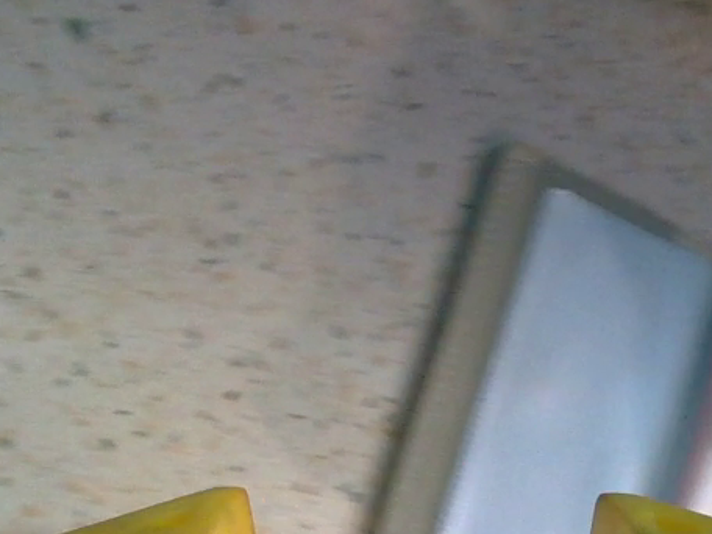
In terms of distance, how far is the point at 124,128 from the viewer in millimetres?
120

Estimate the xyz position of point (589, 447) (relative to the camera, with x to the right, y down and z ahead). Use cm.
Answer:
(6.0, 4.7, 15.0)

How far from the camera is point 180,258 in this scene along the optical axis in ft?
0.406

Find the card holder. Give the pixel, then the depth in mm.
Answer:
(615, 381), 151 mm

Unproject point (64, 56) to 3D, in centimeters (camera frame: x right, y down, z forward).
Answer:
(-5.2, -3.8, 11.7)

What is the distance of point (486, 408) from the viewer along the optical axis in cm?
14.5

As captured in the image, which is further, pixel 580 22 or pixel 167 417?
pixel 580 22

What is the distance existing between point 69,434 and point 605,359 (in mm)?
123

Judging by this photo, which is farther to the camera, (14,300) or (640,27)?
(640,27)

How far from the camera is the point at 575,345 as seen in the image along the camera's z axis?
0.148 m

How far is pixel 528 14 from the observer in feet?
0.483

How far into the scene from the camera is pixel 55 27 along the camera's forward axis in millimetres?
117

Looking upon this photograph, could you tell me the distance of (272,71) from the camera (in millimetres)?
129

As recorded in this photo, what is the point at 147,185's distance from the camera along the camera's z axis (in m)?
0.122

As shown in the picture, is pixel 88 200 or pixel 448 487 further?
pixel 448 487

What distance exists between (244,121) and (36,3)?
0.131ft

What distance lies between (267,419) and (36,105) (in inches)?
2.89

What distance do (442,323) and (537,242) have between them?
0.031 metres
